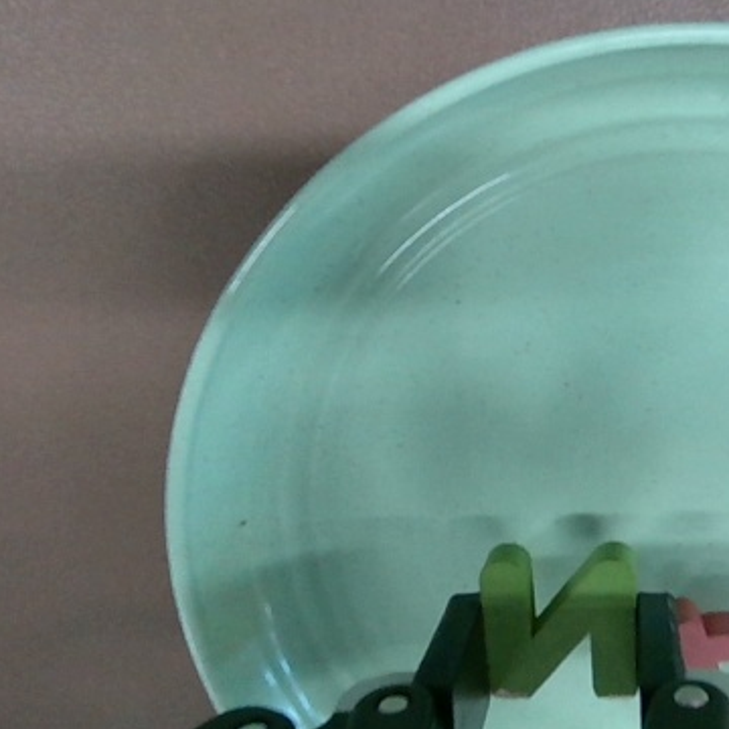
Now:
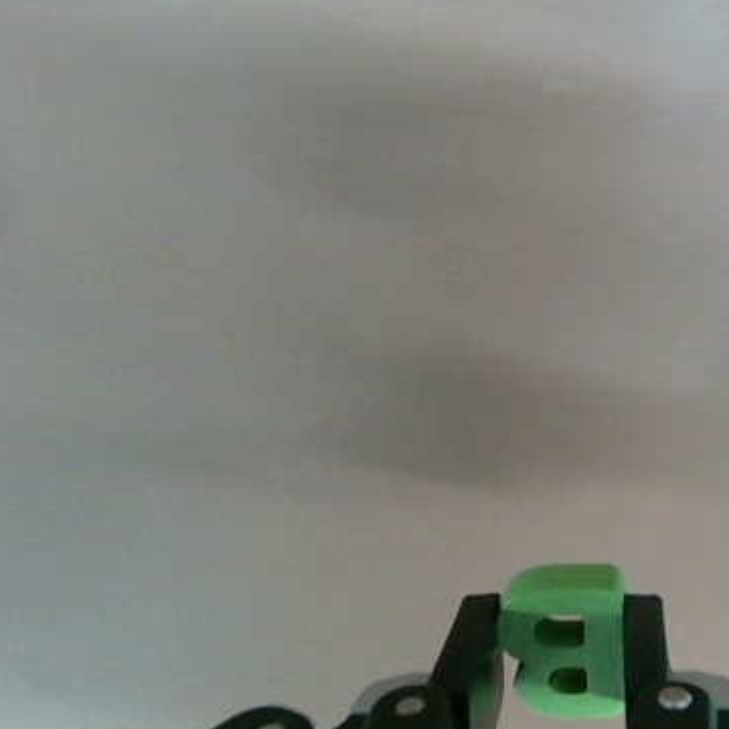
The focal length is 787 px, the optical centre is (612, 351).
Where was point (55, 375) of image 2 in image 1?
out of view
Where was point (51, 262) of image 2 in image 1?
out of view
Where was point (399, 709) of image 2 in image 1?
on the gripper
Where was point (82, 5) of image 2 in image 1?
out of view
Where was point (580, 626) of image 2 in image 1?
moved
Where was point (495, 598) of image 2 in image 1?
on the gripper
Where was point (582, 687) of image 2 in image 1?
moved
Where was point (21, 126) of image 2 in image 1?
out of view
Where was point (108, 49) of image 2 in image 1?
out of view
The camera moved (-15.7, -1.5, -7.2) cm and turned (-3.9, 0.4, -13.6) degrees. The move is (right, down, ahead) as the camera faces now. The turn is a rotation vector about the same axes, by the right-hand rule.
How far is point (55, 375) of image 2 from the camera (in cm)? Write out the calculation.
Match in image 1: out of view, so can't triangulate
Depth ≈ 25.8 cm
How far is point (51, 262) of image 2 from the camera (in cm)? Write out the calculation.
Match in image 1: out of view, so can't triangulate
Depth ≈ 24.5 cm
